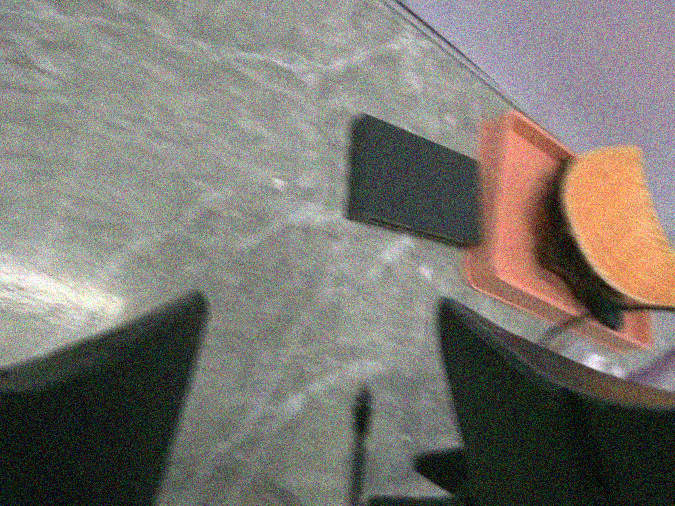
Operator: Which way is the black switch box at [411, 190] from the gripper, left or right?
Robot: Right.
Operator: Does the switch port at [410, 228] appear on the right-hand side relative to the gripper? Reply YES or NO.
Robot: YES.
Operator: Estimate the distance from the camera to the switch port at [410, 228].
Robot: 0.412 metres.
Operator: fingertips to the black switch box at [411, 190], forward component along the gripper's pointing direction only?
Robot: 0.227 metres.
